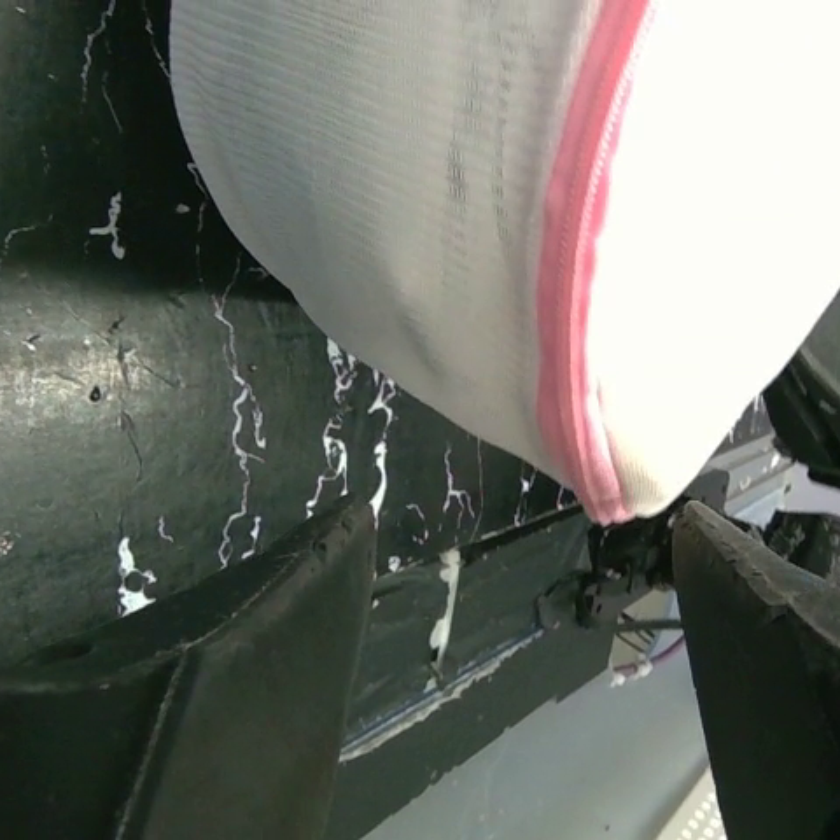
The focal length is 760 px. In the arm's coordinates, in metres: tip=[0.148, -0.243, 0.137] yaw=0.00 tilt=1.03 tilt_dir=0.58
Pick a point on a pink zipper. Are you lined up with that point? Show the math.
Pink zipper: at (569, 406)
Spot straight below the gripper: (171, 394)
Gap right in the picture: about -0.007 m (measured in the arm's xy plane; from this camera angle, the point appears right of the landing spot)
Gap up in the picture: about 0.029 m
Picture right, in the arm's axes = (cos(yaw), sin(yaw)) = (cos(0.00), sin(0.00)) = (1.000, 0.000)
Picture up, in the arm's axes = (-sin(yaw), cos(yaw)) = (0.000, 1.000)
Move = gap right * picture right + gap up * picture up = -0.007 * (1.000, 0.000) + 0.029 * (0.000, 1.000) = (-0.007, 0.029) m
New position = tip + move = (0.148, -0.243) + (-0.007, 0.029) = (0.141, -0.214) m
Length of the move = sqrt((-0.007)^2 + 0.029^2) = 0.030 m
Lined up (within 0.02 m)? 0.030 >= 0.02, so no
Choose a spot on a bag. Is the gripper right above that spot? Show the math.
Bag: at (559, 193)
Spot straight below the gripper: (171, 394)
Gap right in the picture: about -0.013 m (measured in the arm's xy plane; from this camera angle, the point appears right of the landing spot)
Gap up in the picture: about 0.063 m
Picture right, in the arm's axes = (cos(yaw), sin(yaw)) = (cos(0.00), sin(0.00)) = (1.000, 0.000)
Picture up, in the arm's axes = (-sin(yaw), cos(yaw)) = (0.000, 1.000)
Move = gap right * picture right + gap up * picture up = -0.013 * (1.000, 0.000) + 0.063 * (0.000, 1.000) = (-0.013, 0.063) m
New position = tip + move = (0.148, -0.243) + (-0.013, 0.063) = (0.135, -0.180) m
Length of the move = sqrt((-0.013)^2 + 0.063^2) = 0.064 m
Lined up (within 0.02 m)? 0.064 >= 0.02, so no
